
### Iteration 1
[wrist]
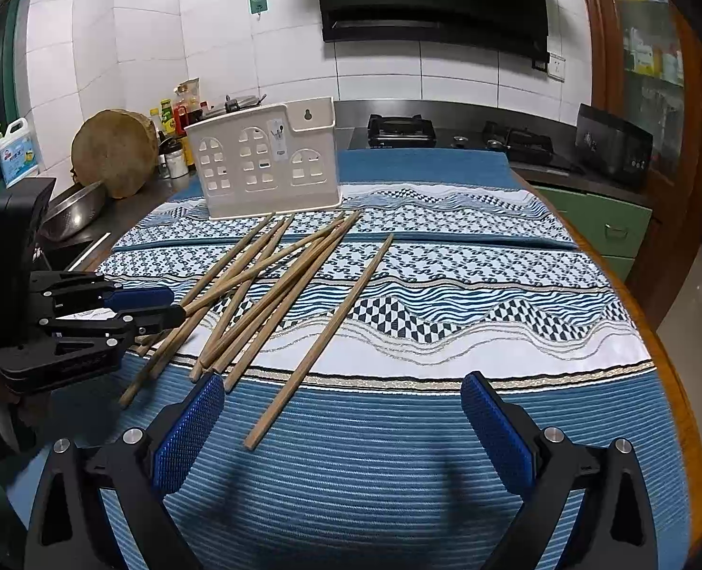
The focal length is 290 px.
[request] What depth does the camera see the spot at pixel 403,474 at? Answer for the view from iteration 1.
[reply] 130 mm

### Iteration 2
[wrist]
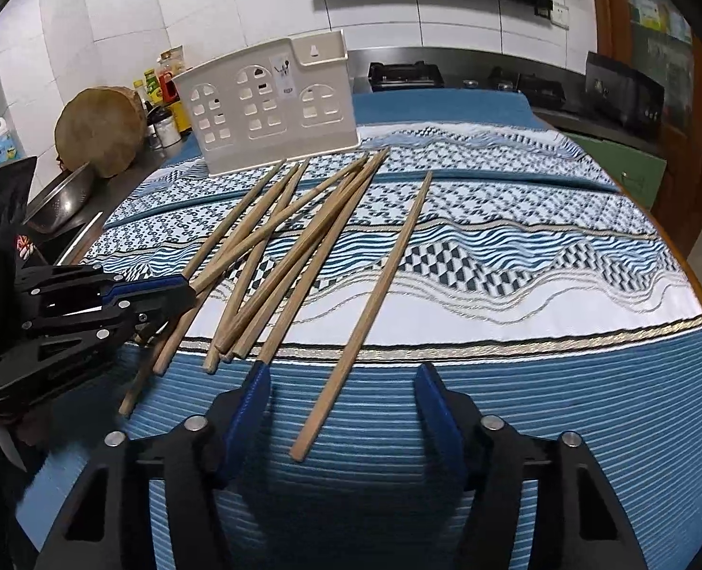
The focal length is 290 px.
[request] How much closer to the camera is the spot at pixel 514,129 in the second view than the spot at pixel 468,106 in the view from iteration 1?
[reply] 619 mm
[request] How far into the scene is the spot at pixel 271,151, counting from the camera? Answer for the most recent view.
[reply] 300 mm

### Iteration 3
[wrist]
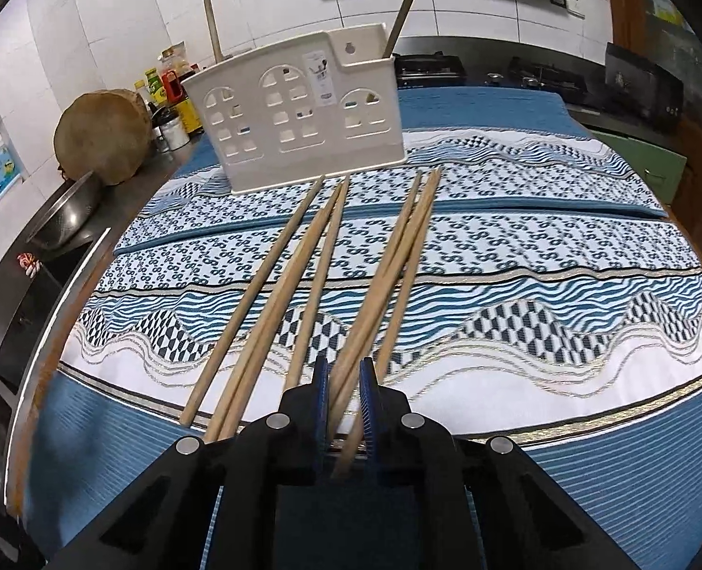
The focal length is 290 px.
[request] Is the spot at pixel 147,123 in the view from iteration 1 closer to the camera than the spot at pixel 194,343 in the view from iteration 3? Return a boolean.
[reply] false
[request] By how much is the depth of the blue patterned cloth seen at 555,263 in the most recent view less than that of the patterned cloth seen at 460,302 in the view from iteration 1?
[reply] 59 mm

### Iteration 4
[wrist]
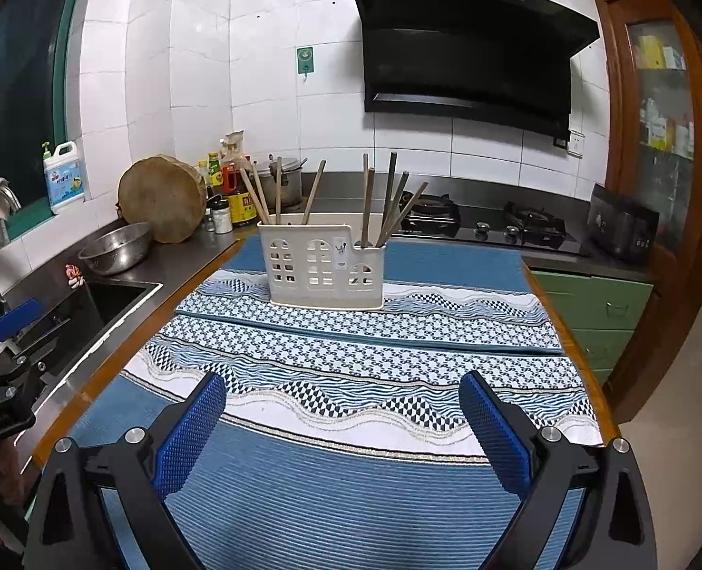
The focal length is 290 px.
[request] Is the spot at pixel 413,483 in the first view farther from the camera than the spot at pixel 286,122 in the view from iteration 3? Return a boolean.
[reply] false
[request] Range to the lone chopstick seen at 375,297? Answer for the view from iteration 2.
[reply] 158 mm
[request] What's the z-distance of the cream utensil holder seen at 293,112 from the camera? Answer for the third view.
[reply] 224 mm
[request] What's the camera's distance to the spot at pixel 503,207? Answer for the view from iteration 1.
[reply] 354 mm
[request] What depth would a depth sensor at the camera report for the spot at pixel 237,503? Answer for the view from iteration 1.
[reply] 117 mm
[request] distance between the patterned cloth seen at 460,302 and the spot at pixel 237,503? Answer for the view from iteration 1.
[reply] 212 mm
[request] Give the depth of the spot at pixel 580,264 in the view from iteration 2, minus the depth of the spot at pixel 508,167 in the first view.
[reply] -319 mm
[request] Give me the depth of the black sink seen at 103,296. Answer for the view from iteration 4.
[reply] 566 mm
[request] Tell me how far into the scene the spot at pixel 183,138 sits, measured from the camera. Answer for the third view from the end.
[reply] 669 mm
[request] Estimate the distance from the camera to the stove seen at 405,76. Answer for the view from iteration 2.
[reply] 684 mm
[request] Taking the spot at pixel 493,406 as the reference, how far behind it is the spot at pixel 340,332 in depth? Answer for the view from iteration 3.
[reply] 44 mm
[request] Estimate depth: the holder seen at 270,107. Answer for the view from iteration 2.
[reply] 260 mm
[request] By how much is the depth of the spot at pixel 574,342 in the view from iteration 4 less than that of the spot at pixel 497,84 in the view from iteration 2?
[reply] 324 mm
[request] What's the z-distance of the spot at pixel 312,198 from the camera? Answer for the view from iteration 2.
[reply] 237 mm
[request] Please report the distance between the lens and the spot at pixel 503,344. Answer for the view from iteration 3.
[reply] 141 mm
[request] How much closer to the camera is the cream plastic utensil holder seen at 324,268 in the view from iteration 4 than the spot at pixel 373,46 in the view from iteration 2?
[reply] 375 mm
